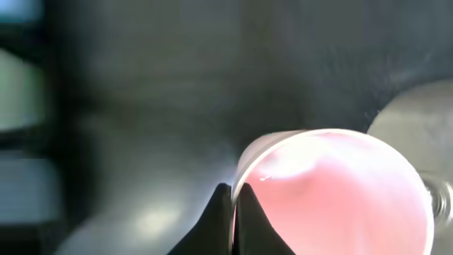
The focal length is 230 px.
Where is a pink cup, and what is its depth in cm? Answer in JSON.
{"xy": [343, 197], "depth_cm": 12.4}
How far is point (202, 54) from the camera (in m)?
0.217
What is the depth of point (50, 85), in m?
0.197
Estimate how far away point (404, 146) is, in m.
0.222
